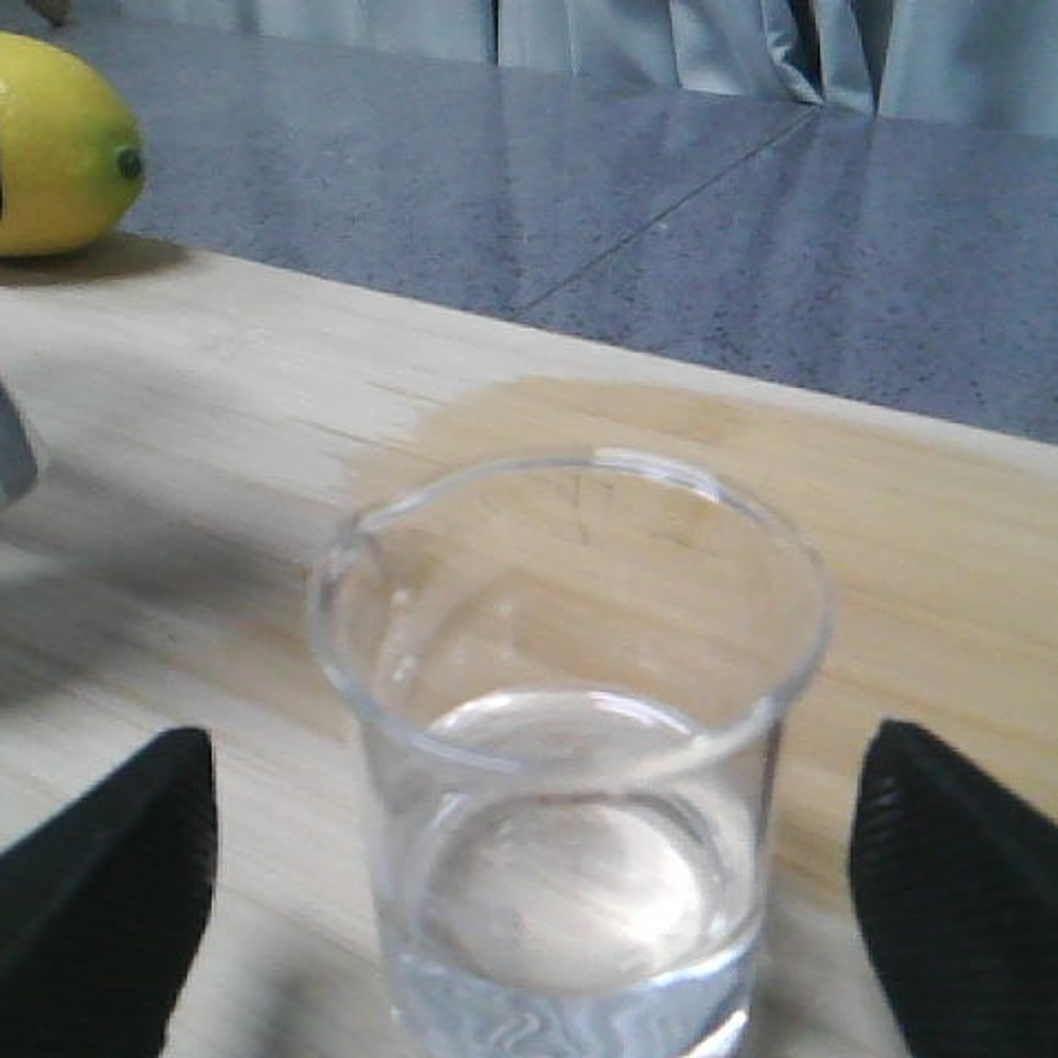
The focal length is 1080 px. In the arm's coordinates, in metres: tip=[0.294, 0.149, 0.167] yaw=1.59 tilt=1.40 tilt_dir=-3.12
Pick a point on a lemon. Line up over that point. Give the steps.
Lemon: pixel (69, 133)
Where the gripper would land: (561, 798)
Gap right in the image ≈ -0.129 m
Gap up in the image ≈ 0.229 m
Image right, in the arm's axes = (cos(yaw), sin(yaw)) = (cos(1.59), sin(1.59)) = (-0.019, 1.000)
Image up, in the arm's axes = (-sin(yaw), cos(yaw)) = (-1.000, -0.019)
Move = gap right × image right + gap up × image up = -0.129 × (-0.019, 1.000) + 0.229 × (-1.000, -0.019) = (-0.227, -0.133) m
Goal = tip + move = (0.294, 0.149) + (-0.227, -0.133) = (0.067, 0.016) m
Distance to move = √((-0.227)² + (-0.133)²) = 0.263 m
Lined up before moving (within 0.02 m)? 0.263 ≥ 0.02, so no
